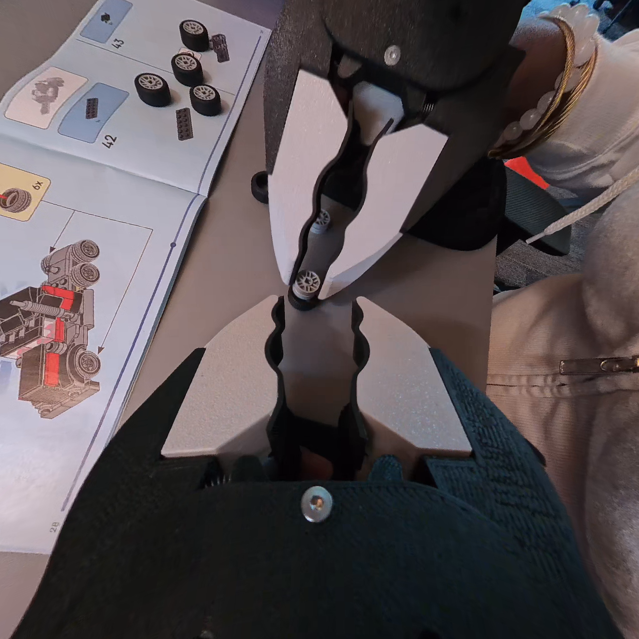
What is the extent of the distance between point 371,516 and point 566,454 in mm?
156

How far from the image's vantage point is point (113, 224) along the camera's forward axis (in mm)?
161

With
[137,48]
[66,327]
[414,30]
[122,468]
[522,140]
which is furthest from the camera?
[137,48]

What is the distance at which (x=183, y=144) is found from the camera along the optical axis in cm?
18.7

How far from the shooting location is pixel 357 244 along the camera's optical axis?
0.130m

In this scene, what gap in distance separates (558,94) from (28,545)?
1.132 ft

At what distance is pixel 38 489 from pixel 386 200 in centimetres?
20.2

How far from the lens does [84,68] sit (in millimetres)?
188

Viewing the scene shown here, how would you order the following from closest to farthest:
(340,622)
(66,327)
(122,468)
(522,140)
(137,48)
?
(340,622) < (122,468) < (66,327) < (522,140) < (137,48)

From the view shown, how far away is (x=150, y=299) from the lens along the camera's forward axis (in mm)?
153

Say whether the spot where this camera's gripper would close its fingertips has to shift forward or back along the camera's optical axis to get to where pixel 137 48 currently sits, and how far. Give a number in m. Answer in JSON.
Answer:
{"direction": "forward", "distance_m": 0.061}

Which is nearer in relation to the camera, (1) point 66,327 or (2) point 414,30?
(2) point 414,30

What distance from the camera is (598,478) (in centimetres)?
11.1

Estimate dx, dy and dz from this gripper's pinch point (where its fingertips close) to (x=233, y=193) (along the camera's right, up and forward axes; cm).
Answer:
(-6.0, 7.9, 4.4)

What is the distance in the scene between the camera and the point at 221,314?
0.528 feet

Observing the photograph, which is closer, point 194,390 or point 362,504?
point 362,504

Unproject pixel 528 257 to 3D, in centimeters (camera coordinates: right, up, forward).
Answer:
(98.6, 29.4, 126.4)

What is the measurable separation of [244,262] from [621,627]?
0.237 meters

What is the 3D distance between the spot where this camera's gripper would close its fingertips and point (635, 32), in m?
0.298

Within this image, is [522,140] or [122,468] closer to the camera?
[122,468]

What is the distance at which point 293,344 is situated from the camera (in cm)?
16.5

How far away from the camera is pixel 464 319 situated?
0.655 feet

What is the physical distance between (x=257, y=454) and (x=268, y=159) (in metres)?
0.120

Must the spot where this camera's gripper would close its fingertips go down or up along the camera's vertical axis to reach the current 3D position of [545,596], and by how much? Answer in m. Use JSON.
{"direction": "down", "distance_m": 0.050}

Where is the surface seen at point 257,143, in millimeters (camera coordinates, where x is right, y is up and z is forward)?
(-48, 134, 205)

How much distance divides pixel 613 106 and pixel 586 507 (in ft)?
0.792

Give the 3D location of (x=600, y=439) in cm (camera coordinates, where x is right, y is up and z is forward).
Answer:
(11.8, -5.0, 11.2)
